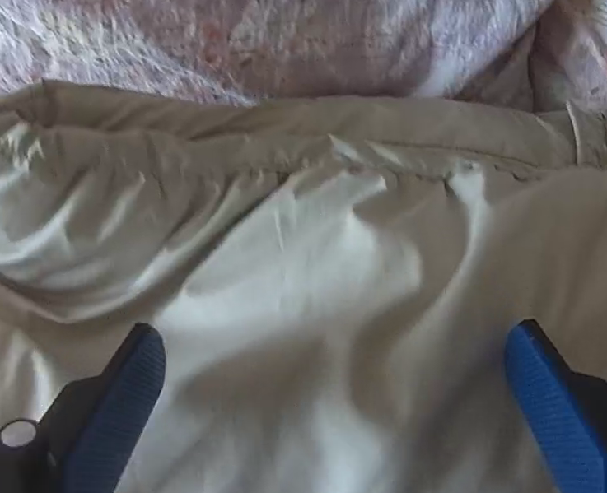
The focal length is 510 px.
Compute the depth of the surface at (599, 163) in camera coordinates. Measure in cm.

20.6 cm

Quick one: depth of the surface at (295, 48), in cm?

19.2 cm

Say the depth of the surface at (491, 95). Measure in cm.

22.7 cm

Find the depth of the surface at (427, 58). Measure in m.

0.205 m

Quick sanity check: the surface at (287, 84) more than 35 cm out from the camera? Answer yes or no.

no

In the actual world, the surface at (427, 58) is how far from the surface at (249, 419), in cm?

16.5 cm

